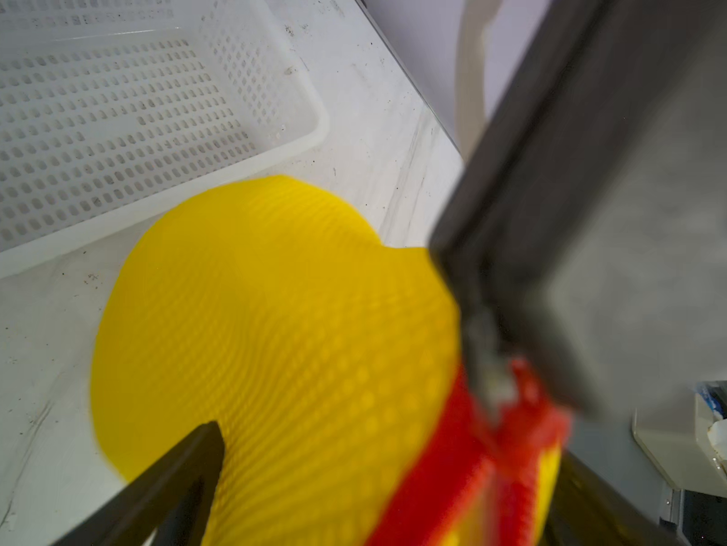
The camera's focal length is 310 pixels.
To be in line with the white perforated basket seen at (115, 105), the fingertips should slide 27.8 centimeters to the left.
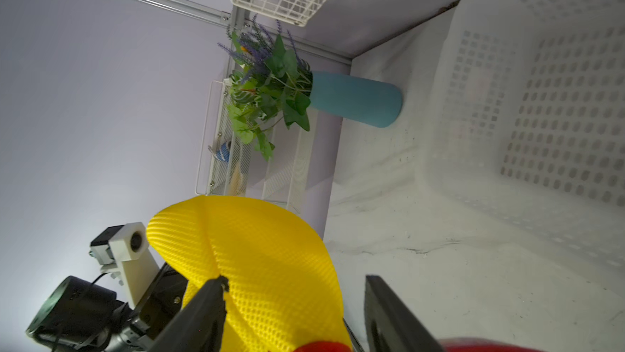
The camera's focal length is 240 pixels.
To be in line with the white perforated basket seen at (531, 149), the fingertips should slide 30.5 centimeters to the right.
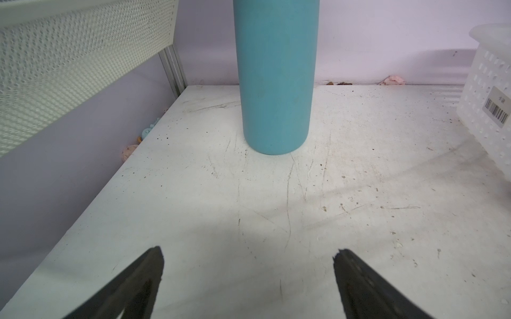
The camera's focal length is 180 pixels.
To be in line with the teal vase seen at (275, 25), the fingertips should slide 2.2 centimeters to the right.
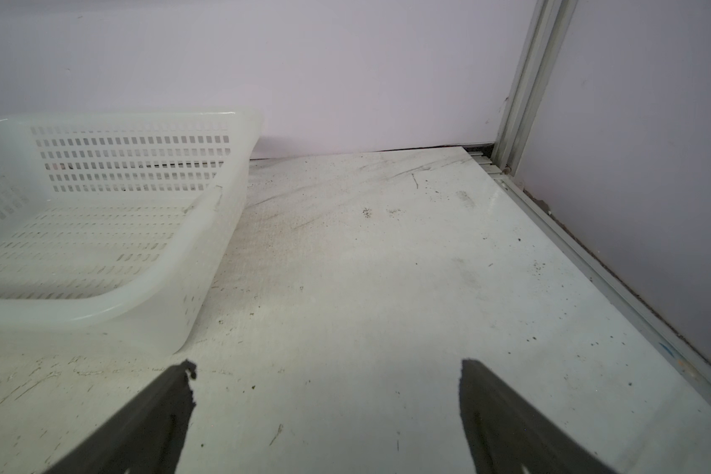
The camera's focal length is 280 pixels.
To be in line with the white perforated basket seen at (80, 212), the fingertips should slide 30.8 centimeters to the left.
